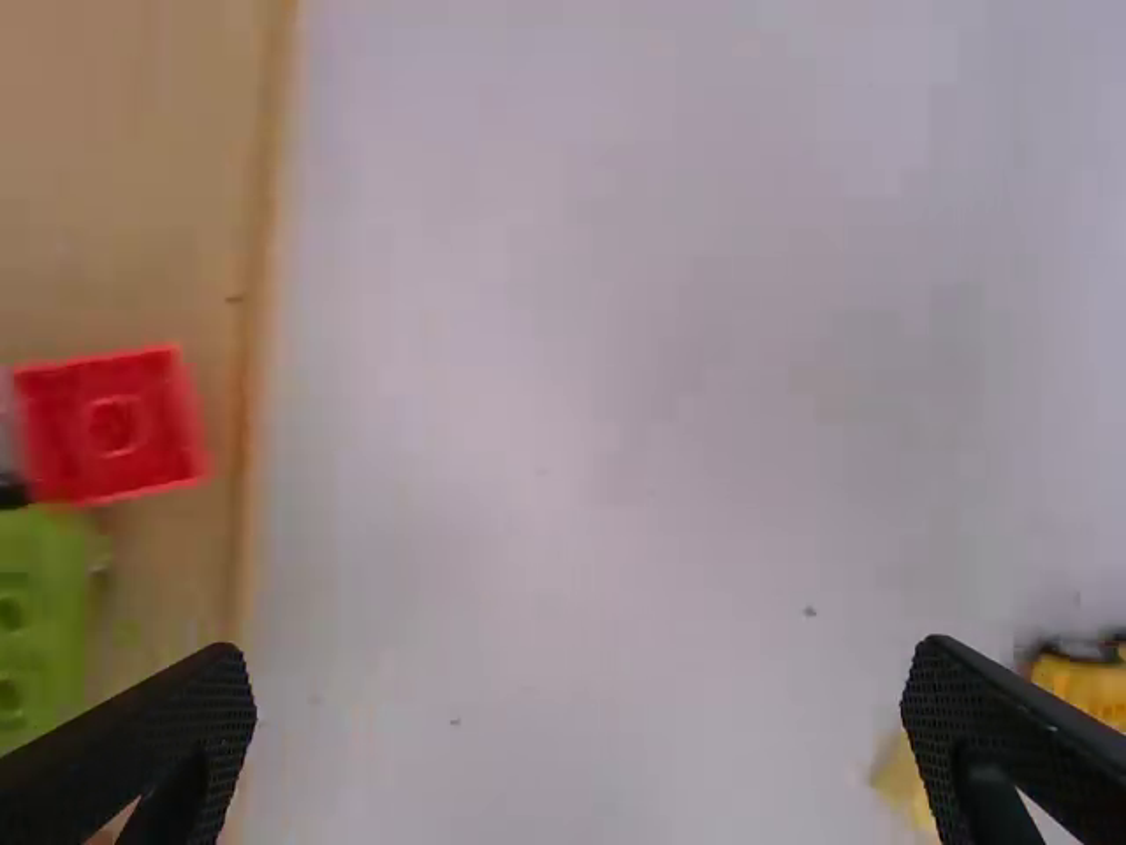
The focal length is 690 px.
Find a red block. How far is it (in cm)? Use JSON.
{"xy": [111, 426], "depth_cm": 14.9}
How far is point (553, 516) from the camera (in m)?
0.21
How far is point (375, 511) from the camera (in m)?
0.19
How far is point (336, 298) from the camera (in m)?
0.19
